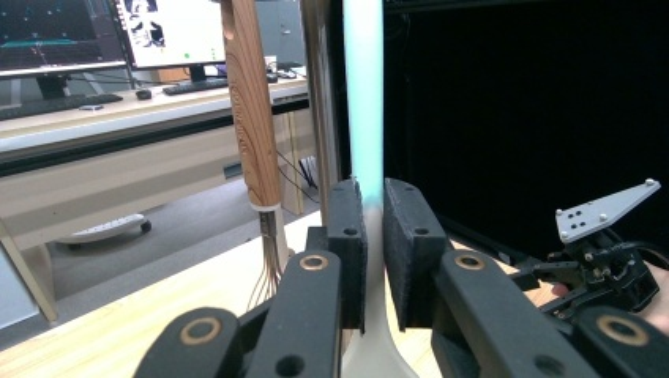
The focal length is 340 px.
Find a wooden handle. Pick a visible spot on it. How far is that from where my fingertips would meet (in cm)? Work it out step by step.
Where the fingertips would meet: pixel (365, 195), depth: about 11.2 cm
Wooden handle: pixel (245, 59), depth: about 16.1 cm
Ahead = object depth - fingertip depth = 16.1 - 11.2 = 4.9 cm
Right of the fingertips: about -5.2 cm
Down from the fingertips: about -6.4 cm
Distance = sqrt(ahead^2 + right^2 + down^2) = sqrt(4.9^2 + (-5.2)^2 + (-6.4)^2) = 9.6 cm
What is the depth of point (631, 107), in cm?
89.1
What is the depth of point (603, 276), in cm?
30.9
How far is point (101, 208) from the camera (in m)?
1.318
